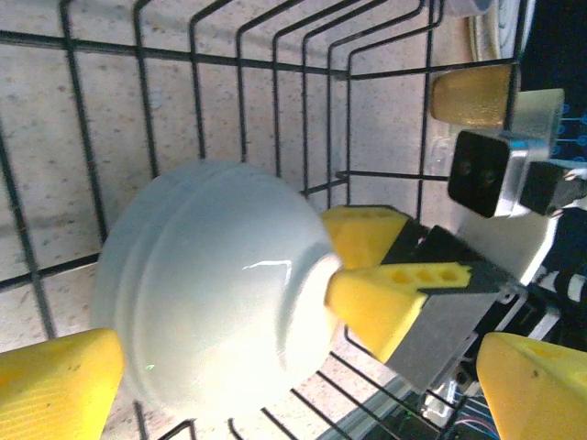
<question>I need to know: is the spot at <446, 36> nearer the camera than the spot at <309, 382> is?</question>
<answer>no</answer>
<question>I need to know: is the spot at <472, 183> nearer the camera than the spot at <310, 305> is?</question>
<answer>no</answer>
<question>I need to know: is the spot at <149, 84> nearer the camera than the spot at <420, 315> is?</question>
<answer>no</answer>
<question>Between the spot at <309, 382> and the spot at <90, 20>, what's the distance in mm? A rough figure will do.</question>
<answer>307 mm</answer>
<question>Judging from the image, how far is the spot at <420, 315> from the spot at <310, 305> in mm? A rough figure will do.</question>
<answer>43 mm</answer>
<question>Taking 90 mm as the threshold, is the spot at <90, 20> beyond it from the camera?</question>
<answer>yes</answer>
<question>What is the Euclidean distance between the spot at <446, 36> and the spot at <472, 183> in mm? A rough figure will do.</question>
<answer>317 mm</answer>
